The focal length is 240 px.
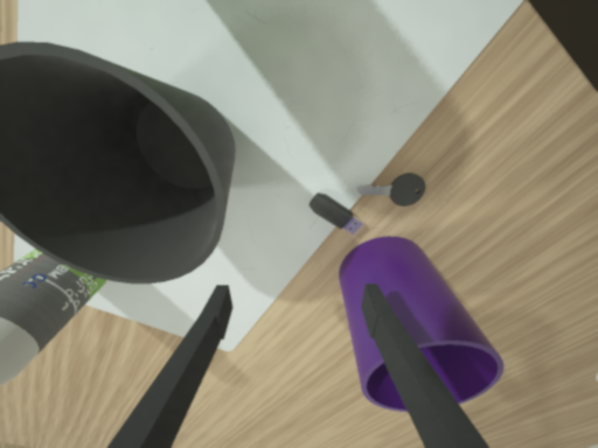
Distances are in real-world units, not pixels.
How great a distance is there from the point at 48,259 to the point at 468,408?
1.746 feet

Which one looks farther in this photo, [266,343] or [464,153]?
[266,343]

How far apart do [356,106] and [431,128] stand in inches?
2.03

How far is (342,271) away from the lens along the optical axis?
20.2 cm

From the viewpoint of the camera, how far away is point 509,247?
0.663 feet

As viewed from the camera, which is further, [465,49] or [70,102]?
[465,49]

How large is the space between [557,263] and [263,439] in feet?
1.617

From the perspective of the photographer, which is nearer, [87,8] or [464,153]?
[87,8]

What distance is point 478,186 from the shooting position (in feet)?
0.568

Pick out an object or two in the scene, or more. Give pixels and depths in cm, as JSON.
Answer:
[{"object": "bottle", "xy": [37, 307], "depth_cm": 14.5}, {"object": "key", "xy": [398, 189], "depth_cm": 16.9}, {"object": "plug", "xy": [334, 212], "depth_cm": 17.1}, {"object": "mug", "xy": [421, 319], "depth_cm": 12.9}, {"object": "cup", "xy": [110, 165], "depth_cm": 13.5}]

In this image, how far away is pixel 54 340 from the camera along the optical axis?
0.268m

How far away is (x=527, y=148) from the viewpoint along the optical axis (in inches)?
6.28

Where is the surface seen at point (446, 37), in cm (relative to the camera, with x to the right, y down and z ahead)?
(7.9, -10.0, 12.8)

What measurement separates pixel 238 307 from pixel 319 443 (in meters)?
0.377

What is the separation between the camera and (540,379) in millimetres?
314

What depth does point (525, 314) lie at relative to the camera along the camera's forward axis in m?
0.246

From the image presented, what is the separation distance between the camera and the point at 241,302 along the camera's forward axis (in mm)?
234

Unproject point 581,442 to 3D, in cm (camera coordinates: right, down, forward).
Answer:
(50.4, 39.1, 42.6)
